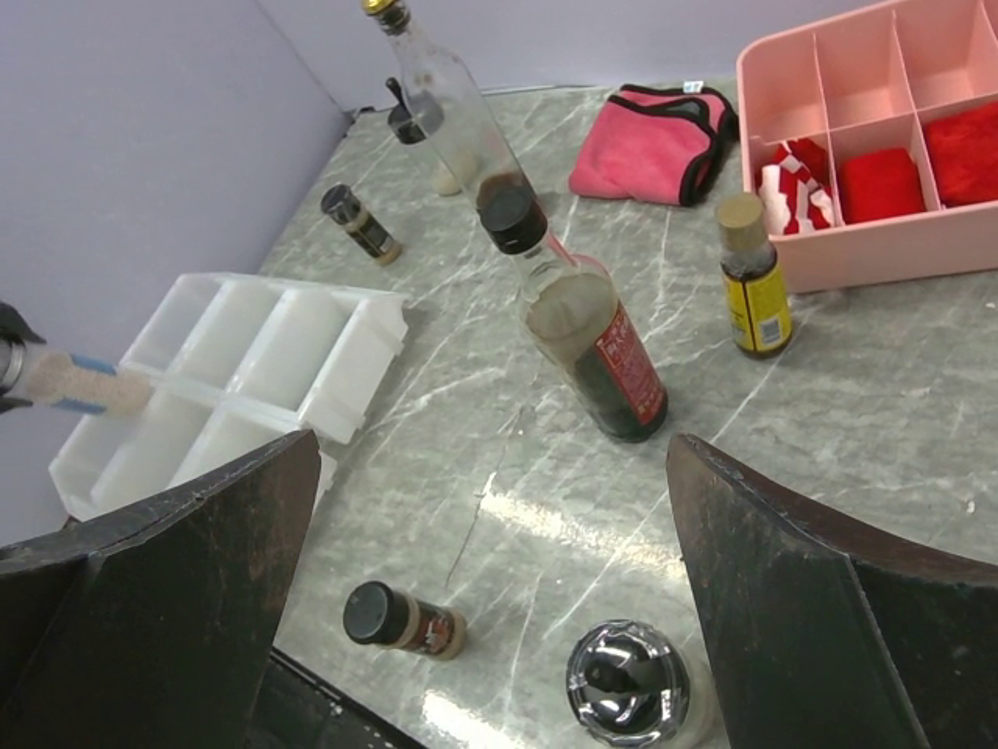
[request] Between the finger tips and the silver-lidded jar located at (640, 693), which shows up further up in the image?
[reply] The finger tips
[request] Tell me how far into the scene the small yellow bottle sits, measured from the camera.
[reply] 40.2 cm
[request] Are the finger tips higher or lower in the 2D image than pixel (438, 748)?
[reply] Higher
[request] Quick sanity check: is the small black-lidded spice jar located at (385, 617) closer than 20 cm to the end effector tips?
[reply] No
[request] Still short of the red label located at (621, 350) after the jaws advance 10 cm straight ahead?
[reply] Yes
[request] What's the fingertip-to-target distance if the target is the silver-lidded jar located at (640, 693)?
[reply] 22.4 cm
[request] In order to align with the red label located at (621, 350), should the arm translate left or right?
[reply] Right
